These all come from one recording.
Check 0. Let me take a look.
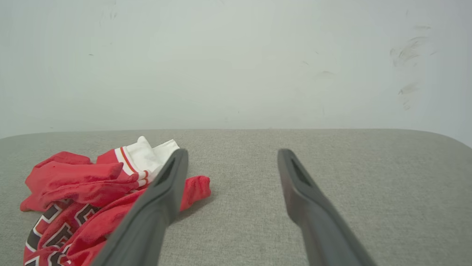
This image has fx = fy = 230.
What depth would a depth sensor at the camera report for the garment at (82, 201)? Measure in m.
About 0.208 metres.
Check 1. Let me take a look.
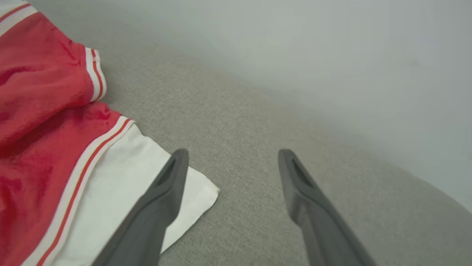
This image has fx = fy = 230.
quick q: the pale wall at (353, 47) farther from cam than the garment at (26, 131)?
Yes.
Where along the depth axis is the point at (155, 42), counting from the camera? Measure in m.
About 0.373 metres.
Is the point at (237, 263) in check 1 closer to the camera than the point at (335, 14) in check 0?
Yes.
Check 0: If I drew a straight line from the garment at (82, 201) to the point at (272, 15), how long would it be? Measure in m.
About 0.547 metres.
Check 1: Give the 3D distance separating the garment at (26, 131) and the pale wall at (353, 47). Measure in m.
About 0.476 metres.
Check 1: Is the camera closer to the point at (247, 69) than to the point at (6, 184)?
No.
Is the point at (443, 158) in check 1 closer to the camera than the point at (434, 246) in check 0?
No.
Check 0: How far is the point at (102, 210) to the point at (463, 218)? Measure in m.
About 0.381 metres.
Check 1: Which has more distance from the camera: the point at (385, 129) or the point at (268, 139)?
The point at (385, 129).
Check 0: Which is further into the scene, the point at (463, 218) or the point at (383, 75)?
The point at (383, 75).
